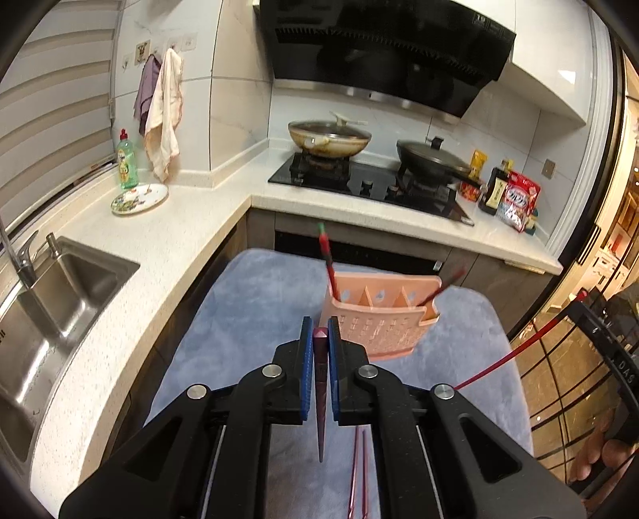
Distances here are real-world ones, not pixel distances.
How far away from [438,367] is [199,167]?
0.84 meters

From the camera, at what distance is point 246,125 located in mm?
854

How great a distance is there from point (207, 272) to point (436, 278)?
472 millimetres

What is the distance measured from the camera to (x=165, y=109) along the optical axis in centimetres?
52.0

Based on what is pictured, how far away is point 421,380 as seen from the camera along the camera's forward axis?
14.95 inches

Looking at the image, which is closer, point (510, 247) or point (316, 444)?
point (316, 444)

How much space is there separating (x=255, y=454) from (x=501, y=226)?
1.18 meters

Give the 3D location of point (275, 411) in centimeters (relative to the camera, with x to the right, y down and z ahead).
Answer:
(-1.4, 4.7, 6.4)

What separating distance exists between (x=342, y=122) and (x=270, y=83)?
48.5cm

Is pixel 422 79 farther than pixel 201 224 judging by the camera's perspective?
Yes

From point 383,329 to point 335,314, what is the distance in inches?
3.25

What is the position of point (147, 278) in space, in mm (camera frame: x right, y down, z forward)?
(-334, 38, 388)

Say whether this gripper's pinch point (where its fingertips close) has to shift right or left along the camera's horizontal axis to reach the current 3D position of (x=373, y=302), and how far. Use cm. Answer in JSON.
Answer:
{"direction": "right", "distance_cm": 8.6}

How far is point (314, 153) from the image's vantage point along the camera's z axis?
32.81 inches

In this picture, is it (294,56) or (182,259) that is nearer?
(182,259)

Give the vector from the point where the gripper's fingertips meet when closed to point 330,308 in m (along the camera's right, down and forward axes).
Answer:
(0.013, 0.031, 0.196)

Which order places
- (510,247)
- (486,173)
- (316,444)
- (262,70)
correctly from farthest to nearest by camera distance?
(486,173) > (262,70) > (510,247) > (316,444)

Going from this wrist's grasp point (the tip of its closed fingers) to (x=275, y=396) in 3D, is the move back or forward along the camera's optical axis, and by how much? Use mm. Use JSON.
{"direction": "back", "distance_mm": 61}

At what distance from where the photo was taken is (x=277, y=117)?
3.557 feet

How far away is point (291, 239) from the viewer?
0.82 meters

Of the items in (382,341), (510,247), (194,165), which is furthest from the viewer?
(510,247)

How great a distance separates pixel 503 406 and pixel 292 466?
1.367ft

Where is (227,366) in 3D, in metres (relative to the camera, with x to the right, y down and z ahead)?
(-0.151, 0.175, 0.352)

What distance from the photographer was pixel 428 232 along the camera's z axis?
0.71 m

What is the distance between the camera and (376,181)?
943 millimetres

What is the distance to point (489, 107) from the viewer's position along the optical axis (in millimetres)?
866

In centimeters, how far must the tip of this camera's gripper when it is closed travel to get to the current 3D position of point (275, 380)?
5.9
